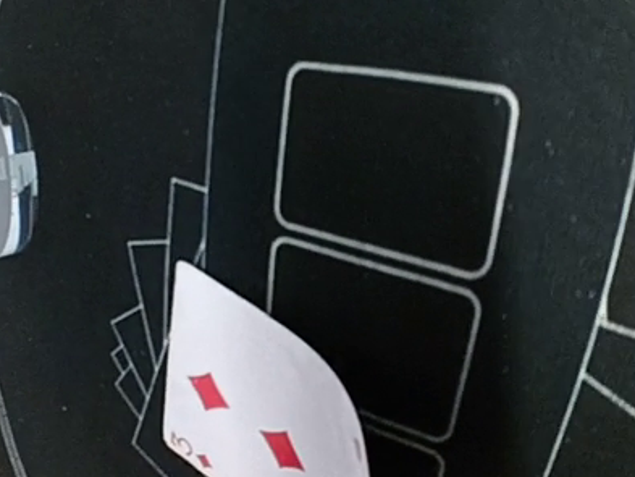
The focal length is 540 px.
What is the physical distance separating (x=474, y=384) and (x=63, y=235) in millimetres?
130

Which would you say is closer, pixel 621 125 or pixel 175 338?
pixel 621 125

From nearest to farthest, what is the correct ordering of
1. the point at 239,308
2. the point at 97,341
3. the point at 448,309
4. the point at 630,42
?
the point at 630,42, the point at 448,309, the point at 239,308, the point at 97,341

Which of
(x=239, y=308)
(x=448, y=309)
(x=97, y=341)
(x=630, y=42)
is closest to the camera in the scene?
(x=630, y=42)

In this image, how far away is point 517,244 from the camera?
0.086 metres

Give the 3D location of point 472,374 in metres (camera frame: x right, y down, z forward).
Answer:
(0.028, 0.025, 0.095)

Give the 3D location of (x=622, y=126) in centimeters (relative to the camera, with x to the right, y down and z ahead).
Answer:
(4.6, -1.7, 7.3)

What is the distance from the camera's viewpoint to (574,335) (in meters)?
0.083

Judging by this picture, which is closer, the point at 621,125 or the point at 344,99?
the point at 621,125

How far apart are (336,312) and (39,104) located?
12.0cm

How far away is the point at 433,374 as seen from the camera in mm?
99

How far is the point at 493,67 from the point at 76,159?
0.119m

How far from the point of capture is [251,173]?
114 millimetres

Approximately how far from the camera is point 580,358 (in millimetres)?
83

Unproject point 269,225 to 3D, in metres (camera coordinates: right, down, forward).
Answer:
(-0.010, -0.003, 0.114)

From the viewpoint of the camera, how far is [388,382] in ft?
0.344

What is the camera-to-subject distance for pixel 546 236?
0.272ft

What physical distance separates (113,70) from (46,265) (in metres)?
0.075

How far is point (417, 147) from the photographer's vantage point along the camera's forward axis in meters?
0.092

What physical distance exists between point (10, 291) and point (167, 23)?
0.132 meters

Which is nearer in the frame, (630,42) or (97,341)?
(630,42)

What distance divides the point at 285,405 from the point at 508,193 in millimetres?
68

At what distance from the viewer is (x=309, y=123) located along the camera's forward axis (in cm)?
10.3
